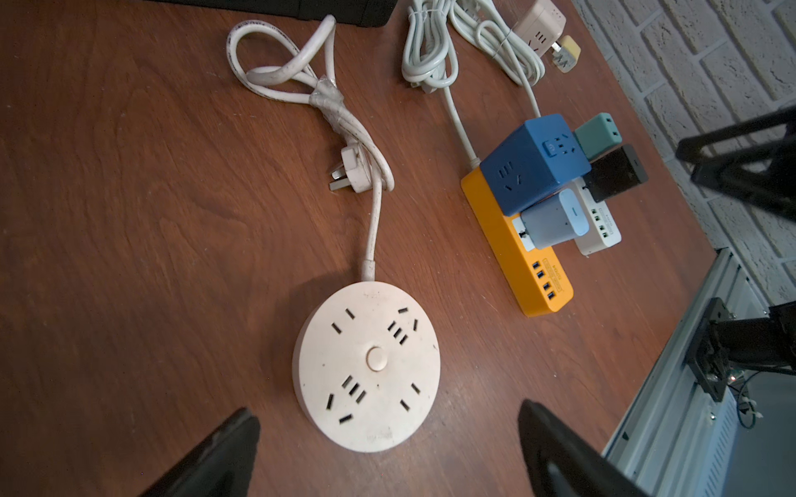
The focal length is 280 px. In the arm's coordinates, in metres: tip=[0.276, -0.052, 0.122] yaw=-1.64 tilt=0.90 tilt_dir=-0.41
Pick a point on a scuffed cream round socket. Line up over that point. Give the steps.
Scuffed cream round socket: pixel (365, 365)
Where the gripper would land: (338, 392)
Error right in the image: about 0.017 m
Error up in the image: about 0.014 m
Image right, in the arm's axes = (cos(yaw), sin(yaw)) = (cos(-1.64), sin(-1.64)) = (-0.069, -0.998)
Image up, in the arm's axes = (-sin(yaw), cos(yaw)) = (0.998, -0.069)
Move = error right * image right + error up * image up = 0.017 * (-0.069, -0.998) + 0.014 * (0.998, -0.069) = (0.013, -0.018) m
Goal = tip + move = (0.276, -0.052) + (0.013, -0.018) = (0.289, -0.070) m
Length of the move = sqrt(0.013^2 + (-0.018)^2) = 0.022 m
Lined up already (within 0.02 m)? 0.022 >= 0.02, so no
